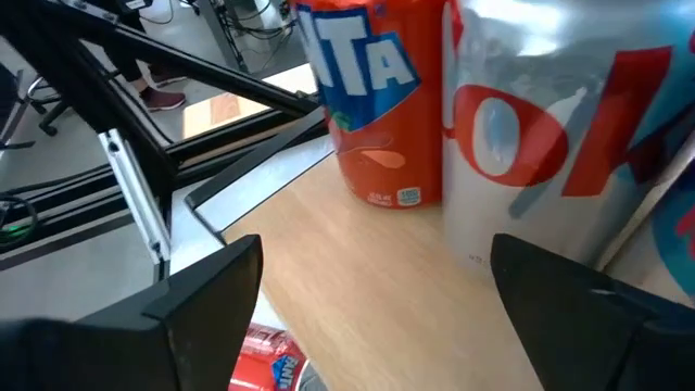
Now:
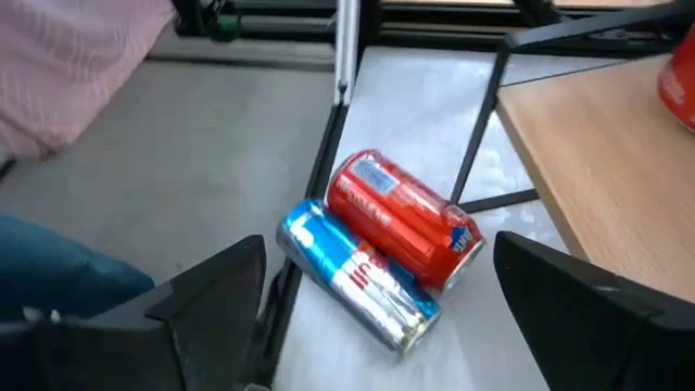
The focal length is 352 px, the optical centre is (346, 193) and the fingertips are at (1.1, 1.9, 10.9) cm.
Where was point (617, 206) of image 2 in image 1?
[340, 311]
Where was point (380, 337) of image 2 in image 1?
out of view
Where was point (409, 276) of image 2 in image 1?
out of view
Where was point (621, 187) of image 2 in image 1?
[341, 287]
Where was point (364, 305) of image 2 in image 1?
out of view
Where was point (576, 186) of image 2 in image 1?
[304, 308]
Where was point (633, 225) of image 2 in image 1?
[356, 322]
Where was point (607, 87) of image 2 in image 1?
[311, 188]
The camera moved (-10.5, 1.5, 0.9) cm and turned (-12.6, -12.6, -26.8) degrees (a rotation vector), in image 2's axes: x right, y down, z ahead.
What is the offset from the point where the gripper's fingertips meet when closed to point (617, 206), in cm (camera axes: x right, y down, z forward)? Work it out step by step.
Same point in image 1: (340, 311)
Lens distortion: small
With the camera's turn undone = (340, 311) rotated by (12.6, 12.6, 26.8) degrees = (381, 235)
Disparity in x = 381 − 617 = -236 px
Pixels from centre = 381 − 346 = 35 px
Depth = (focal length × move right − pixels from centre × move ahead) ÷ disparity = (352 × (-10.5) − 35 × 0.9) ÷ (-236) = (-3696 − 31.5) ÷ (-236) = -3727.5 ÷ (-236) = 15.8 cm
Right of the camera ≈ 12.4 cm
Down from the camera ≈ 0.6 cm
Offset = (right, down, depth) − fingertips = (12.4, 0.6, 15.8) − (1.1, 1.9, 10.9) = (11.3, -1.3, 4.9) cm
Between the fingers? no
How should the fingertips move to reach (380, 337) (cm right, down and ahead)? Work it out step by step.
Same point in image 1: out of view, so can't triangulate
Estimated depth ≈ 23.8 cm
Right of the camera = (x − centre x) × depth ÷ focal length = (380 − 346) × 23.8 ÷ 352 = 2.3 cm
Down from the camera = (y − centre y) × depth ÷ focal length = (337 − 193) × 23.8 ÷ 352 = 9.7 cm
Offset = (right, down, depth) − fingertips = (2.3, 9.7, 23.8) − (1.1, 1.9, 10.9) = (1.2, 7.8, 12.9) cm
Between the fingers? no
